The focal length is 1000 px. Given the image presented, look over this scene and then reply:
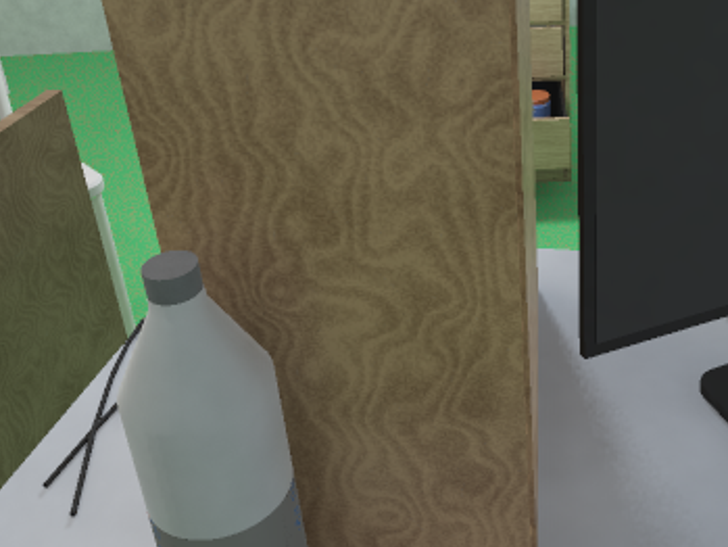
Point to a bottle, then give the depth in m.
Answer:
[220, 493], 0.574 m

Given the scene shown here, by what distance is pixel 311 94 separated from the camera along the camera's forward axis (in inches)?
20.78

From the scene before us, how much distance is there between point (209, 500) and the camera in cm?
57.5

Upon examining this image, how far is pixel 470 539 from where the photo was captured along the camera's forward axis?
0.689 meters

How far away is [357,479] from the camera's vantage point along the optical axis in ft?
2.210

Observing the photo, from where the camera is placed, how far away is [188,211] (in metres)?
0.580

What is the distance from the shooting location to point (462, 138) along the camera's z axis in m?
0.528

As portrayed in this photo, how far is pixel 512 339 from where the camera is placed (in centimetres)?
59.4

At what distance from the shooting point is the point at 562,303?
100.9cm
